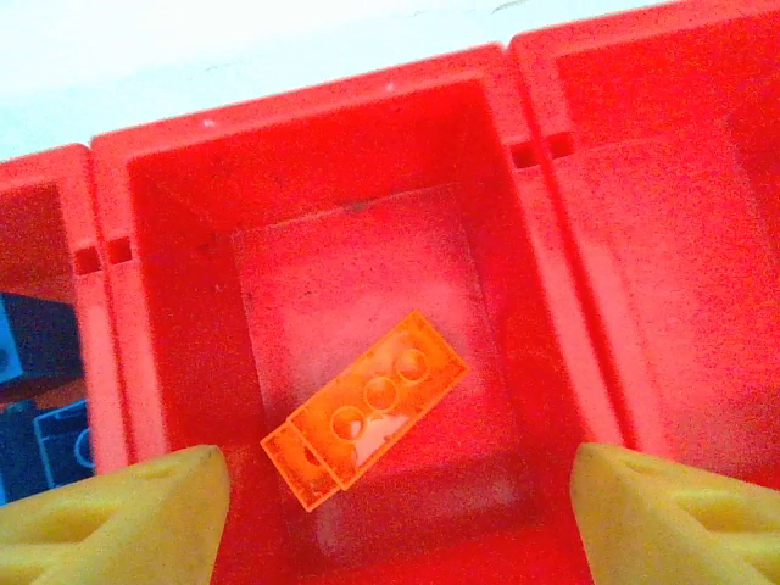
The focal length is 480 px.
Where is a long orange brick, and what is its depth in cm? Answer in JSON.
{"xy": [367, 408], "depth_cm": 17.3}
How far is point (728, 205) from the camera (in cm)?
19.9
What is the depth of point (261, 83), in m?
0.217
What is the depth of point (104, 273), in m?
0.127
